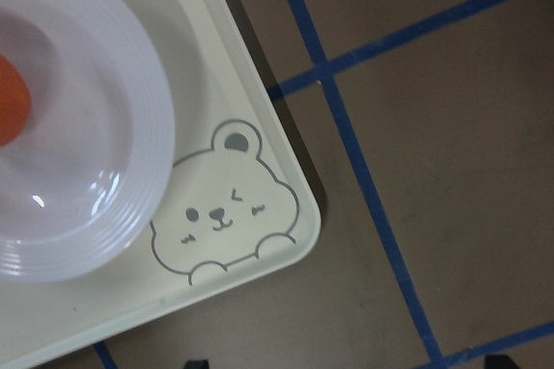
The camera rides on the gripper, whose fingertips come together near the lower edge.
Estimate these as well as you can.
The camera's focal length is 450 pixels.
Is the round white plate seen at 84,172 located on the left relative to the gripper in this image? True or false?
True
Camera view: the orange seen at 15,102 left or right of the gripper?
Left
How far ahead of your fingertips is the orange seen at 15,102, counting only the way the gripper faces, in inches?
6.0 in
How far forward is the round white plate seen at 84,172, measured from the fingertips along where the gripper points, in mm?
173 mm
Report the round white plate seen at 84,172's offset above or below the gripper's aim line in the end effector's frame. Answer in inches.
Up by 2.5 in
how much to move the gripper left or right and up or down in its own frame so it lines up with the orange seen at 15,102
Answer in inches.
Left by 8.3 in, up by 4.4 in
